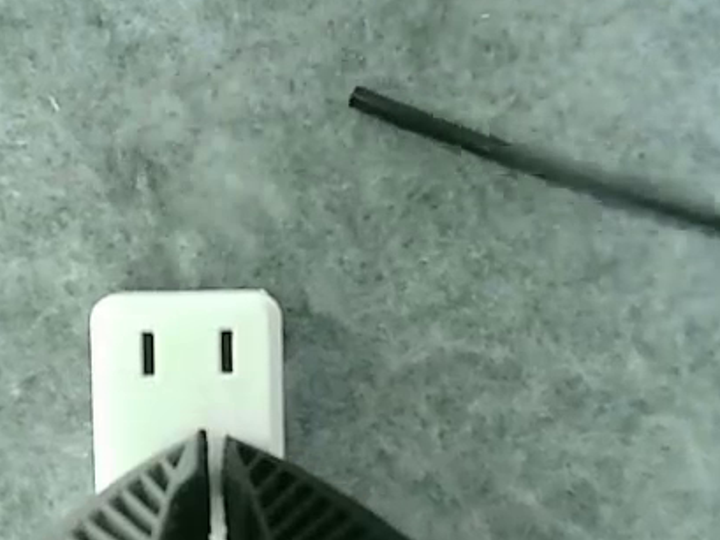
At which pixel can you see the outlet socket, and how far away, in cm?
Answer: 189,370, 13.0 cm
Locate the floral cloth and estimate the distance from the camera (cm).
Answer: I don't see a floral cloth.
